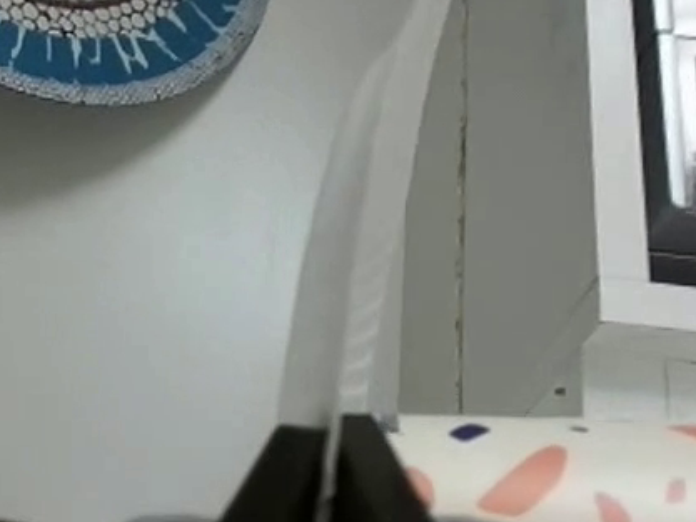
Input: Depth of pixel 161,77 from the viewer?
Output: 91.2 centimetres from the camera.
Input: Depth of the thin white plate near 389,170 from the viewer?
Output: 19.4 centimetres from the camera.
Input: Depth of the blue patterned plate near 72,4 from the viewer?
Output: 88.8 centimetres from the camera.
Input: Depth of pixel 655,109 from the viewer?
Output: 54.7 centimetres from the camera.
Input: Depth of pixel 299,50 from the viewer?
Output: 99.3 centimetres from the camera.
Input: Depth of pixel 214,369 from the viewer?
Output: 84.6 centimetres from the camera.
